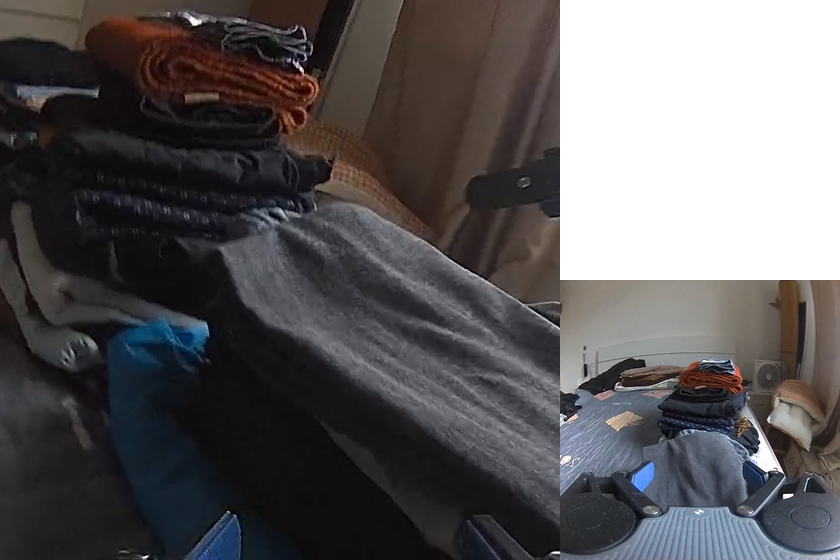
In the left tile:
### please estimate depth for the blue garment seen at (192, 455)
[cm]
42.4

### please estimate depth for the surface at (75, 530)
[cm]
37.5

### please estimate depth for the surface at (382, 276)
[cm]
42.2

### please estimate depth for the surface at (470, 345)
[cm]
38.3

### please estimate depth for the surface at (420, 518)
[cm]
30.6

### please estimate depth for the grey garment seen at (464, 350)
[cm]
37.9

